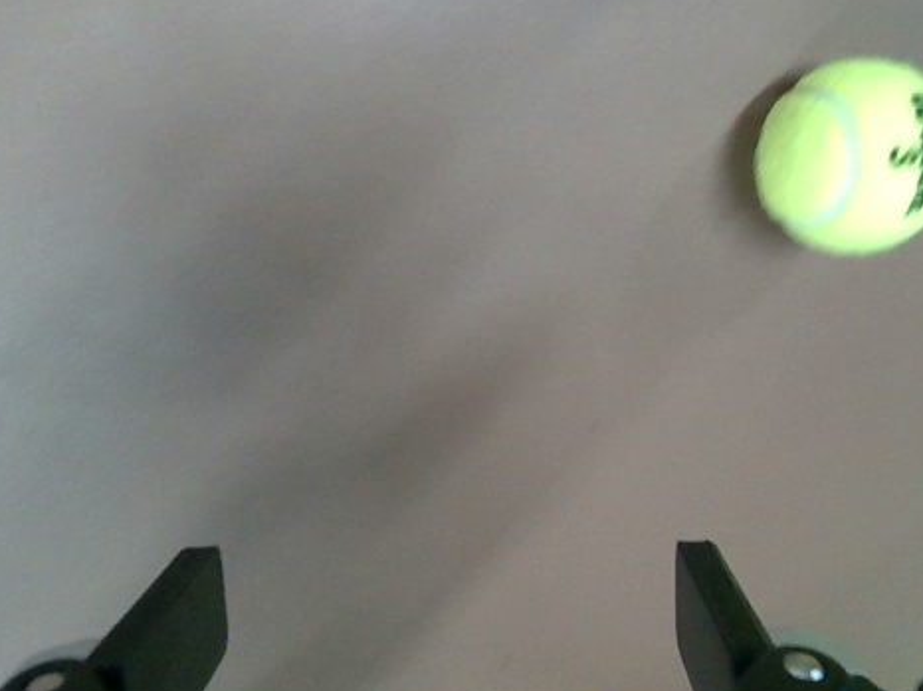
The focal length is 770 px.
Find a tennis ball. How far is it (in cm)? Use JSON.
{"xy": [856, 161], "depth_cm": 25.3}
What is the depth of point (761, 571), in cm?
39.3
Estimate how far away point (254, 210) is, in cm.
28.1
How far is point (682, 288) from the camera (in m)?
0.33
